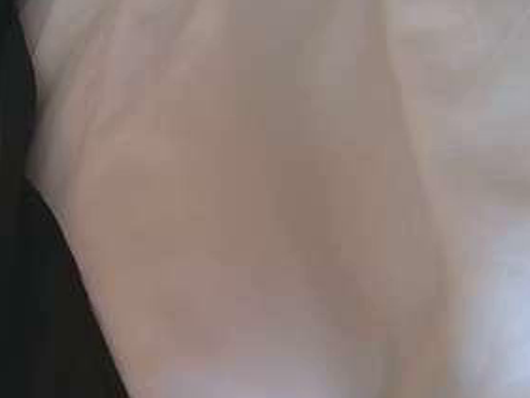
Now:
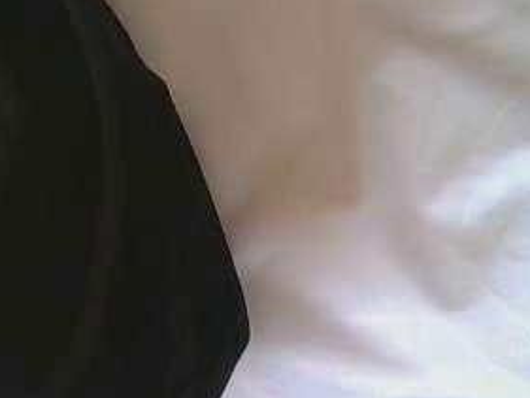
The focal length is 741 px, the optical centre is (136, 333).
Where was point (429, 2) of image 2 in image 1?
out of view
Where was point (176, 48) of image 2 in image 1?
[251, 260]
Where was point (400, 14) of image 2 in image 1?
[509, 165]
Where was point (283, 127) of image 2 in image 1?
[395, 334]
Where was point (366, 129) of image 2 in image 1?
[502, 320]
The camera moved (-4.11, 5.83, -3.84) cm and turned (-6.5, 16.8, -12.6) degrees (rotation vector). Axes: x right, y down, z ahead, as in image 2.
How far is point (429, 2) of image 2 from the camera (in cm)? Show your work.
Same point in image 1: out of view, so can't triangulate
Estimated depth: about 25.1 cm
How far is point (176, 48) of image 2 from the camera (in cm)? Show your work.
Same point in image 1: (251, 260)
Lens distortion: small
Corrected for the turn = (251, 260) rotated by (6.5, -16.8, 12.6) degrees = (57, 178)
Shift in y = 178 - 48 = 130 px
Pixels from centre = 178 - 333 = -155 px
Depth = (focal length * move down - pixels from centre * move ahead) / shift = (741 * 5.83 - (-155) * (-3.84)) / 130 = (4320.03 - 595.2) / 130 = 3724.83 / 130 = 28.7 cm
